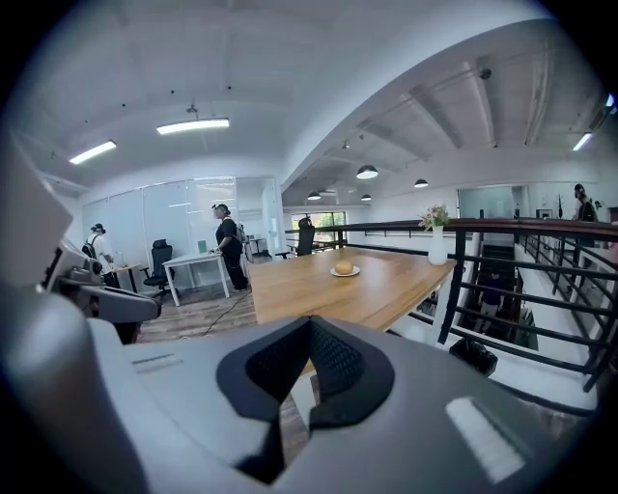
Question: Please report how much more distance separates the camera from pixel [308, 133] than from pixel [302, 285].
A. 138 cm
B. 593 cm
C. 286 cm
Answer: A.

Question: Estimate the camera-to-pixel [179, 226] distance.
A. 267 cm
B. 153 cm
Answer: A.

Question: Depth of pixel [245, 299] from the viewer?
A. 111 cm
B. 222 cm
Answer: B.

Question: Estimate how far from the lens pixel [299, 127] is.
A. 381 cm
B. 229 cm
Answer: B.

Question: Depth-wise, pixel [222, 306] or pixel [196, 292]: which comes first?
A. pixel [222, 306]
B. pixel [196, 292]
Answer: A.

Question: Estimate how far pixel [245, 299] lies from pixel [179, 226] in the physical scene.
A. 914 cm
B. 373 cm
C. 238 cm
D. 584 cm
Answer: C.

